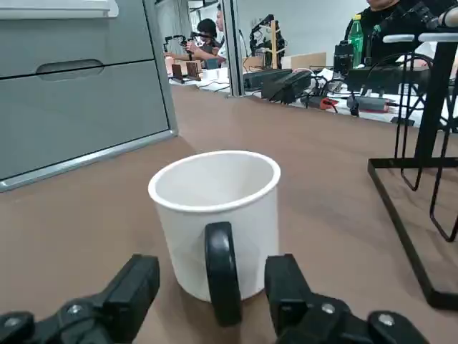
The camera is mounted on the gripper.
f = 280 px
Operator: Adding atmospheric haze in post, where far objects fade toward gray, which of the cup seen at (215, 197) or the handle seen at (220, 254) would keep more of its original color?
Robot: the handle
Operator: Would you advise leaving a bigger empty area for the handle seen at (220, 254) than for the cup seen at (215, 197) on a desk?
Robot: no
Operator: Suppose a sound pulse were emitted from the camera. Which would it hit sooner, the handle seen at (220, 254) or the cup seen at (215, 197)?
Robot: the handle
